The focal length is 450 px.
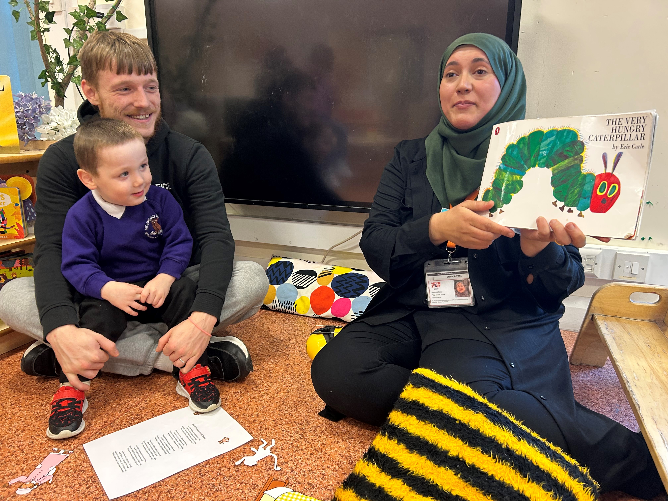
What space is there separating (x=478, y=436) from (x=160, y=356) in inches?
38.0

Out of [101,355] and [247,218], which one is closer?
[101,355]

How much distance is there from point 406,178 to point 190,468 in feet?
2.96

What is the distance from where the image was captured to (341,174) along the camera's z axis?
6.05 feet

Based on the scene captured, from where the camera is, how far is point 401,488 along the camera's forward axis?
2.57 ft

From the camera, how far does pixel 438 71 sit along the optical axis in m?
1.55

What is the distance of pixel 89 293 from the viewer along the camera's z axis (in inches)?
47.4

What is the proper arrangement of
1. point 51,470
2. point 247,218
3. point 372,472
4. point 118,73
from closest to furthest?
point 372,472
point 51,470
point 118,73
point 247,218

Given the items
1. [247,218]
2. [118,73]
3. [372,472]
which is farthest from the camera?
[247,218]

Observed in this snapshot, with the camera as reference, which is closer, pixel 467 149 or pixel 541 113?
pixel 467 149

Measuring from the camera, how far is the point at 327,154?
184 centimetres

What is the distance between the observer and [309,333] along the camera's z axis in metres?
1.74

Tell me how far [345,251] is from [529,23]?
1136 mm

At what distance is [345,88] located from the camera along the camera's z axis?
5.72 feet

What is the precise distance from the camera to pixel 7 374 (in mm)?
1414

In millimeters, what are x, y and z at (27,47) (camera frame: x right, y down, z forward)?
(-1642, -1085, 2387)

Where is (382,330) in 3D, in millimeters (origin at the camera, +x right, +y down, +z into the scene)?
(130, 215, 1197)

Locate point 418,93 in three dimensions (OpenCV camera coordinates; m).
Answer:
(0.31, -0.59, 1.66)

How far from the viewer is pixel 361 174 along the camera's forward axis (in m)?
1.82

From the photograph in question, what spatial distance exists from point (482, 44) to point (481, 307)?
652 mm

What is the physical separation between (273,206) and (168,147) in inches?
26.7

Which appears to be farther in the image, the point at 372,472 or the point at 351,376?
the point at 351,376

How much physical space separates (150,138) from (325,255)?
0.95m
